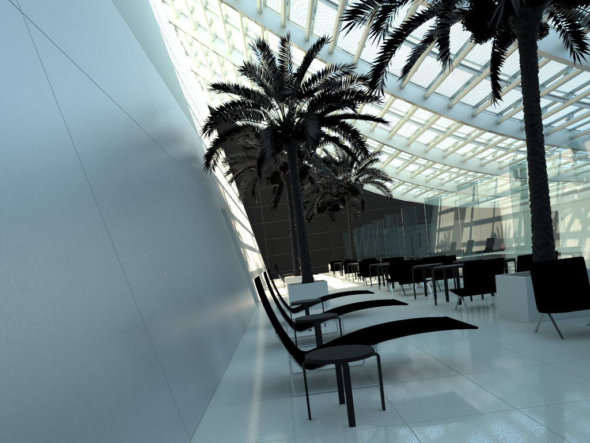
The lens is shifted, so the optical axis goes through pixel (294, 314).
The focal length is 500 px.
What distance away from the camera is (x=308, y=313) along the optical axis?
8.85 meters

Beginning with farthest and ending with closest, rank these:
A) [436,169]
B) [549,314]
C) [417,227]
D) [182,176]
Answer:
[436,169] → [417,227] → [182,176] → [549,314]

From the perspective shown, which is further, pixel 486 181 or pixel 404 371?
pixel 486 181

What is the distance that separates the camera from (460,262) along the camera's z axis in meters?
11.6

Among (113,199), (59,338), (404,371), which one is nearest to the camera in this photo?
(59,338)

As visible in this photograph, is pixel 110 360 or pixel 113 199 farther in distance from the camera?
pixel 113 199

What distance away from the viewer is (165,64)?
1337 cm

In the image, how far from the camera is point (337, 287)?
19478 mm

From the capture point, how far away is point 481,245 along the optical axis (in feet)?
41.3

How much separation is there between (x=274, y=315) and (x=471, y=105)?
16700 mm

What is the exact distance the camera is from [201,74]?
29.7m

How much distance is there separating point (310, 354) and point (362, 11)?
18.1 feet

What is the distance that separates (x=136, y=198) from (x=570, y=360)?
14.7 feet

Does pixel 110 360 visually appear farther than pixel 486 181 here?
No

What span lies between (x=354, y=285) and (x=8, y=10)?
1694 cm

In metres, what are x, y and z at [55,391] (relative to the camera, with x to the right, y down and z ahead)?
(-1.04, 0.33, 2.18)

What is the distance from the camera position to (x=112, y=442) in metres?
2.55

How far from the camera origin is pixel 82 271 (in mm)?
2948

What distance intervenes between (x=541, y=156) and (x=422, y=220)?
10.1m

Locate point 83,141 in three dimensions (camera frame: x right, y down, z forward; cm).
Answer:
(-162, -133, 385)

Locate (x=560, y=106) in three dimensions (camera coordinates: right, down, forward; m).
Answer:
(8.47, -6.65, 16.03)

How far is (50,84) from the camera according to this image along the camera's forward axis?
3.57m

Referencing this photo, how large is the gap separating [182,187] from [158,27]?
33.2 ft
